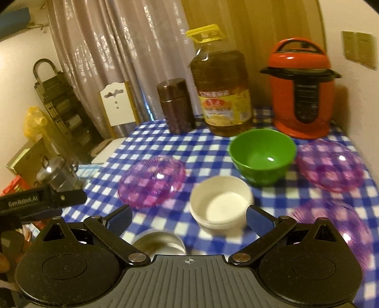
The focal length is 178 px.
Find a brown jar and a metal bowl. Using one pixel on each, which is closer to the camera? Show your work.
Brown jar: pixel (176, 105), depth ≈ 61.1 cm
Metal bowl: pixel (158, 244), depth ≈ 30.5 cm
Depths: 30.5 < 61.1
Closer: metal bowl
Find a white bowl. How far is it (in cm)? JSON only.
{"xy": [221, 205], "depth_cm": 36.7}
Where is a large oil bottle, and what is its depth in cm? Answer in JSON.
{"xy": [221, 92], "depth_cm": 47.4}
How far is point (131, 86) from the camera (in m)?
1.59
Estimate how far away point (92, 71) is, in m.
1.61
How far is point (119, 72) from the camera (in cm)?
155.7
